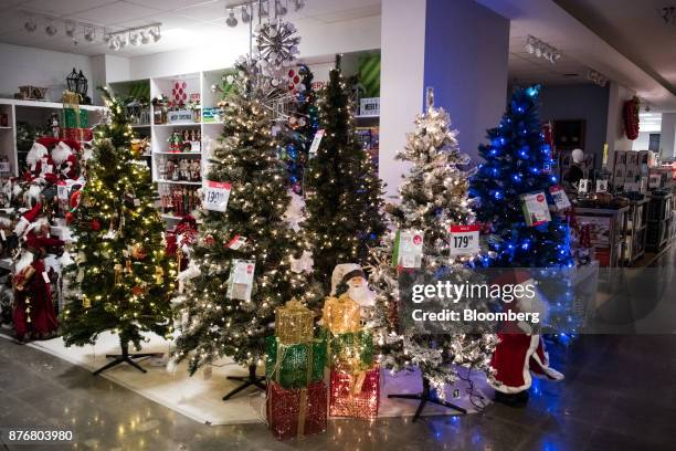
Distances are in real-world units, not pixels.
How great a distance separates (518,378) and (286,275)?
5.55 ft

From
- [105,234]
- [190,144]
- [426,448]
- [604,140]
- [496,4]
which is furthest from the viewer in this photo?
[604,140]

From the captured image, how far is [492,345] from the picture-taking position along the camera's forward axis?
11.2ft

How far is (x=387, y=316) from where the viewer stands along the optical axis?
3404 mm

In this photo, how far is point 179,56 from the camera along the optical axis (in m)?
7.49

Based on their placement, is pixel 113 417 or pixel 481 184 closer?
pixel 113 417

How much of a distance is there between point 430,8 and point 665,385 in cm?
344

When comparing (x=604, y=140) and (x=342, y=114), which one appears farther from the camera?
(x=604, y=140)

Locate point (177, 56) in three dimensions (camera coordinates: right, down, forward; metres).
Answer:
(-2.30, -2.41, 7.52)

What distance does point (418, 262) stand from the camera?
10.8ft

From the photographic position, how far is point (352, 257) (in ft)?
14.5

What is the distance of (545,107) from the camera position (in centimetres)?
1101

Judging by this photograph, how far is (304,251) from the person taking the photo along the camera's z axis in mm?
3941

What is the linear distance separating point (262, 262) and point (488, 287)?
156 centimetres

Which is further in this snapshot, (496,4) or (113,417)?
(496,4)

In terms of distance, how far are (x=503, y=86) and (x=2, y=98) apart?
6107 mm

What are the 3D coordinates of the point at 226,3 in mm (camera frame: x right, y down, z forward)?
(-1087, -2168, 5152)

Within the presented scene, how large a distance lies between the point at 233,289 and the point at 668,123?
19.0 m

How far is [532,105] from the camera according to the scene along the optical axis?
3896mm

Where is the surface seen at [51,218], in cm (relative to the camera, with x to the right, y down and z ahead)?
(-266, -7, 489)

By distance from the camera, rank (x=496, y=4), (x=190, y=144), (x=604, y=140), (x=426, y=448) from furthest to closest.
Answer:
(x=604, y=140), (x=190, y=144), (x=496, y=4), (x=426, y=448)

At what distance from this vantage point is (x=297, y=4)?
467 cm

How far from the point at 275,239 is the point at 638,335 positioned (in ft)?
12.8
